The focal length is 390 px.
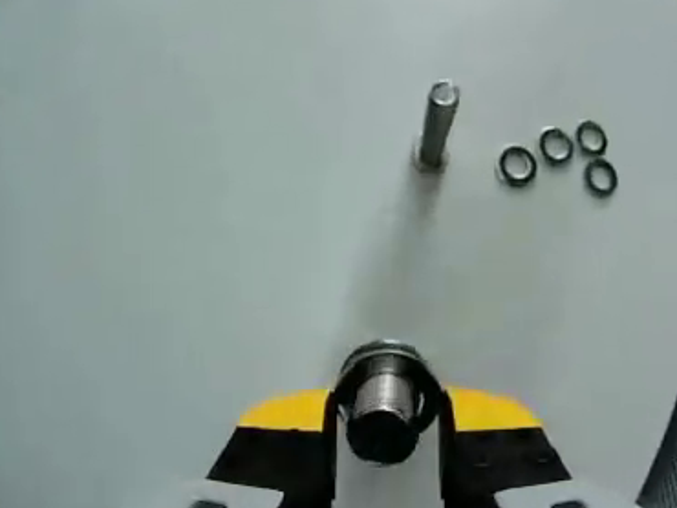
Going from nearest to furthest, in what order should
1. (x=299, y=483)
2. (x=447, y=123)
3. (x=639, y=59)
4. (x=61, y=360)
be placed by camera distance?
1. (x=299, y=483)
2. (x=447, y=123)
3. (x=639, y=59)
4. (x=61, y=360)

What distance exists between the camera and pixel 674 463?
131 mm

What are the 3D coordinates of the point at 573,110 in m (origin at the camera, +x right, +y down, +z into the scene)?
(0.111, -0.067, 0.151)

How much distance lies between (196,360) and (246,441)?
3.97 inches

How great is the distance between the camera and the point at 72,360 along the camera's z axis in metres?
0.18

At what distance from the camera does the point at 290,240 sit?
16.6 cm

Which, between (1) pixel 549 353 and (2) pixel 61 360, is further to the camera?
(2) pixel 61 360

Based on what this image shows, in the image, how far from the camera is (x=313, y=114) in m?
0.17

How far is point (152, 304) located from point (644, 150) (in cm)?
25.6

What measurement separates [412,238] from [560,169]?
0.08m

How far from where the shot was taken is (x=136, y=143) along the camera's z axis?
183 mm

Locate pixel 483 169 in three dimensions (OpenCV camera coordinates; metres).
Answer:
(0.062, -0.036, 0.156)

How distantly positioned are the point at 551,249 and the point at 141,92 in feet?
0.74

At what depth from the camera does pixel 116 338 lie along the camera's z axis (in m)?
0.18

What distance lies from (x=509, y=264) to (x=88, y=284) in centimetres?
21.2

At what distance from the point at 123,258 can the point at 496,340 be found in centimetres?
18.2

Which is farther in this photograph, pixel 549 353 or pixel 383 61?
pixel 383 61

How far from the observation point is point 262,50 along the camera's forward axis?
17.6 centimetres

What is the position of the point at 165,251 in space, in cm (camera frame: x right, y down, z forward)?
(-8.4, 0.0, 17.5)

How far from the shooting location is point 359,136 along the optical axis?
16.5 cm

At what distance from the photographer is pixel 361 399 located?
0.369 ft

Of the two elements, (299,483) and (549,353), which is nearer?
(299,483)

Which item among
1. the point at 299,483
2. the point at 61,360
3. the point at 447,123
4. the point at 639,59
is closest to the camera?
the point at 299,483
